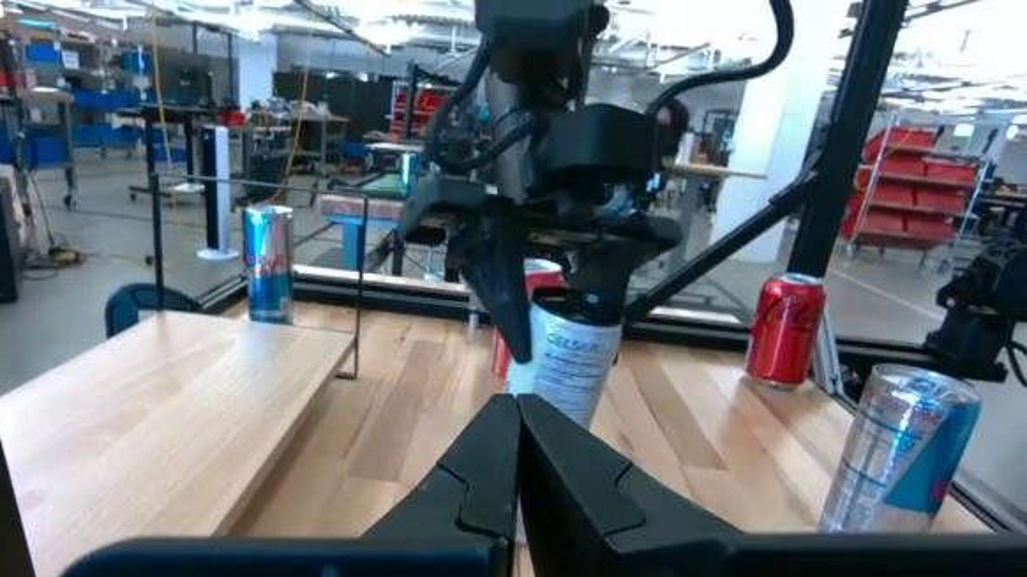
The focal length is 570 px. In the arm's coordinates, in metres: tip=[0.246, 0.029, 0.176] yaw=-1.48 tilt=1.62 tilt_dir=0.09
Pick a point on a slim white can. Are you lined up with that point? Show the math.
Slim white can: pixel (577, 359)
Spot straight below the gripper: below the picture
Gap right in the picture ≈ 0.056 m
Gap up in the picture ≈ 0.196 m
Picture right, in the arm's axes = (cos(yaw), sin(yaw)) = (cos(-1.48), sin(-1.48)) = (0.091, -0.996)
Picture up, in the arm's axes = (-sin(yaw), cos(yaw)) = (0.996, 0.091)
Move = gap right · picture right + gap up · picture up = 0.056 · (0.091, -0.996) + 0.196 · (0.996, 0.091) = (0.200, -0.038) m
Goal = tip + move = (0.246, 0.029) + (0.200, -0.038) = (0.446, -0.009) m
Distance to move = √(0.200² + (-0.038)²) = 0.204 m
Lined up (within 0.02 m)? 0.204 ≥ 0.02, so no
